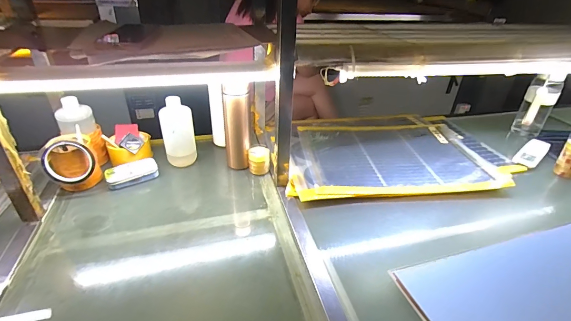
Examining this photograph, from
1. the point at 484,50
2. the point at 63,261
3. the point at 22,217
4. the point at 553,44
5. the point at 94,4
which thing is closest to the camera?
the point at 63,261

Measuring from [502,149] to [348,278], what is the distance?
34.41 inches

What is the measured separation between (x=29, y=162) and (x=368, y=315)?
85.2 cm

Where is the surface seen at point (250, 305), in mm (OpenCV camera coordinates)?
(-54, 226, 490)

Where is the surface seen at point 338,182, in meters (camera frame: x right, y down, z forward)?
(0.125, 0.052, 0.748)

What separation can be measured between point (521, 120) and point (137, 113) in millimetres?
1775

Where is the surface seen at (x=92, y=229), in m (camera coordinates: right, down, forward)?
(-0.391, 0.139, 0.636)

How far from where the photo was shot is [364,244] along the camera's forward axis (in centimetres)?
98.5

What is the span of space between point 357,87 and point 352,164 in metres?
1.410

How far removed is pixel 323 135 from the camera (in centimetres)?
97.4

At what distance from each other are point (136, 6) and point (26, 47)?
99.6cm

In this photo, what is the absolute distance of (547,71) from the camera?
95.6cm

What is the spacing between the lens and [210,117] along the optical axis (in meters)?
0.861

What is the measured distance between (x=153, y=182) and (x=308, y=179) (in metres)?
0.380

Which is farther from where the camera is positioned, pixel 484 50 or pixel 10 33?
pixel 484 50

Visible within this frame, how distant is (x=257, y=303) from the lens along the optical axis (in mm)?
492

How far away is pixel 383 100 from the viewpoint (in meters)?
2.243

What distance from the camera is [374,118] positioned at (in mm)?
1145

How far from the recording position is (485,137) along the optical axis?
3.767 feet

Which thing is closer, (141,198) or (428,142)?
(141,198)

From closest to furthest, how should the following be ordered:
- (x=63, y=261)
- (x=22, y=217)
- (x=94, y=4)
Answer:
1. (x=63, y=261)
2. (x=22, y=217)
3. (x=94, y=4)

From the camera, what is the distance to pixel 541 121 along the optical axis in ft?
3.455

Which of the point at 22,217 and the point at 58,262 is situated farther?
the point at 22,217
